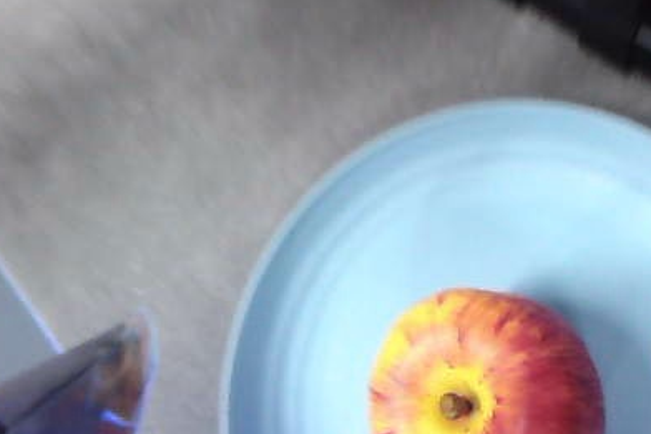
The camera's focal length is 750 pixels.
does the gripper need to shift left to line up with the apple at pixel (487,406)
no

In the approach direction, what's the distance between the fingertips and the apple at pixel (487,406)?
about 0.05 m

